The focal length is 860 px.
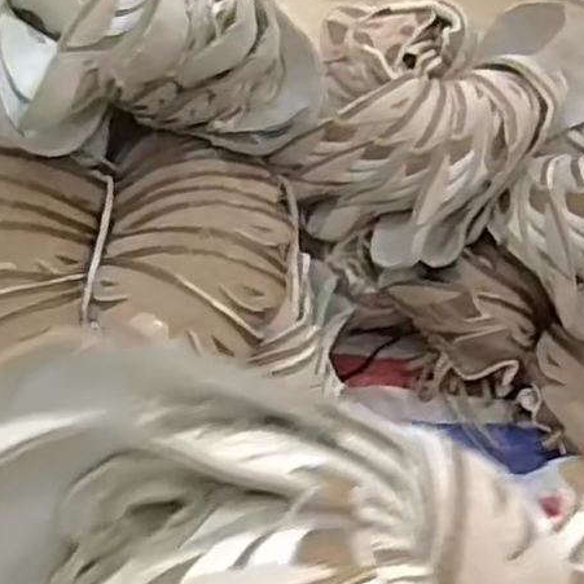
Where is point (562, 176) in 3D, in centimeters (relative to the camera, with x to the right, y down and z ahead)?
(28.6, -12.2, 91.4)

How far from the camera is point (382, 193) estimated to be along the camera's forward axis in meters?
0.924

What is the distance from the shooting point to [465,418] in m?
1.033

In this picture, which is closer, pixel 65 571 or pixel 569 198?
pixel 65 571

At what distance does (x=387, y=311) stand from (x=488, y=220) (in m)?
0.155

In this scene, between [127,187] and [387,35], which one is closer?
[127,187]

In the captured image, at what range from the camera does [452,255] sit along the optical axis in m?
0.978

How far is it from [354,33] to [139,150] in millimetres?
352

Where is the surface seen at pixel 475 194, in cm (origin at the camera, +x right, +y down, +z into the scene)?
(20.1, -10.7, 94.6)

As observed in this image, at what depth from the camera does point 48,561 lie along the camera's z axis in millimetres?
407

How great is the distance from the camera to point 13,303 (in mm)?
757

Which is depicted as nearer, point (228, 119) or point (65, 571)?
point (65, 571)

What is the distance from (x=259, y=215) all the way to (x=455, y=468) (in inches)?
15.40

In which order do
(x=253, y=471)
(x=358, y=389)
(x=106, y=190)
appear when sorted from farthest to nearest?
(x=358, y=389), (x=106, y=190), (x=253, y=471)

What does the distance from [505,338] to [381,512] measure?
1.874 feet

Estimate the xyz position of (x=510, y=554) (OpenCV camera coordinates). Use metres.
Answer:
(0.116, 0.139, 0.468)

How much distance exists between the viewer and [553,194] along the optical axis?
0.910m

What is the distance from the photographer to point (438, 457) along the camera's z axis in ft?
1.601

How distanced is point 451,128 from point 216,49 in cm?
27.9

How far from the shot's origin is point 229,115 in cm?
88.4

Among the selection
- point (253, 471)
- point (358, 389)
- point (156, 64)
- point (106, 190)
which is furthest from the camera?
point (358, 389)

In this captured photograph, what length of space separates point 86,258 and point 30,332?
9.5 centimetres

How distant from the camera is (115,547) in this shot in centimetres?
42.2
